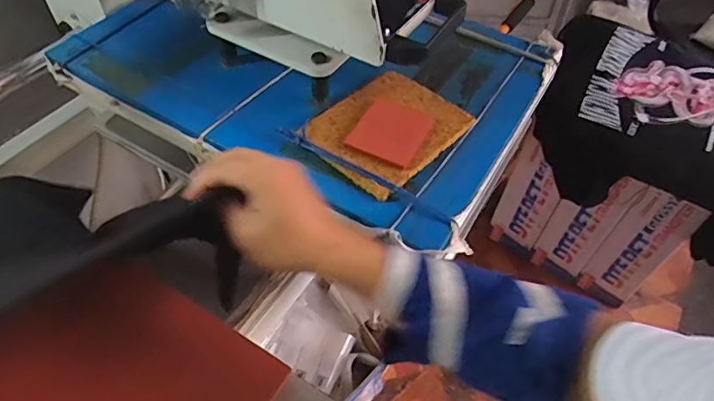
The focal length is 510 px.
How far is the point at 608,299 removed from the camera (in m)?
1.69

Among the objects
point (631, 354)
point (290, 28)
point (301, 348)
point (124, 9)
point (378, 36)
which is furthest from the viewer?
point (301, 348)

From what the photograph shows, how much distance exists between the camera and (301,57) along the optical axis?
61.3cm

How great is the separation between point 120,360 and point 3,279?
16.5 cm

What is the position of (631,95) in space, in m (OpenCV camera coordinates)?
(0.676, -0.261, 1.229)

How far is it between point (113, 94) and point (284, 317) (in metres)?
0.67

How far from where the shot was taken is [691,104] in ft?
3.94

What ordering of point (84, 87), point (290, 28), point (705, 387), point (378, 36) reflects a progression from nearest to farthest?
point (705, 387) < point (378, 36) < point (290, 28) < point (84, 87)

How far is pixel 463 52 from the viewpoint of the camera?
28.33 inches

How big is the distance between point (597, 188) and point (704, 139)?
0.858 ft

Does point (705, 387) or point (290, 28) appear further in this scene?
point (290, 28)

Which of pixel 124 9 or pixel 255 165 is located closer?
pixel 255 165

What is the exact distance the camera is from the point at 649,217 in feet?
4.33

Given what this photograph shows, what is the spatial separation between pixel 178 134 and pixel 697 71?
1239 mm

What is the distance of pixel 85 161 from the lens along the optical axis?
130.2 centimetres

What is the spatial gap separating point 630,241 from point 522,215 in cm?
32.1

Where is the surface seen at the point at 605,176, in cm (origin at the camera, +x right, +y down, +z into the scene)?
(63.5, -6.2, 128.0)

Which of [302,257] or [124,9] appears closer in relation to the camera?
[302,257]

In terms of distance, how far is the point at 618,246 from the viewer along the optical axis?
4.864 ft

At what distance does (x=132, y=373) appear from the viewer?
0.63 m

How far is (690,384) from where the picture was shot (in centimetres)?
28.0

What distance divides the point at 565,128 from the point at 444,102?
2.452 ft

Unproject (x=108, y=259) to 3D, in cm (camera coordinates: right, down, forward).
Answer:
(-30.3, 7.2, 62.3)
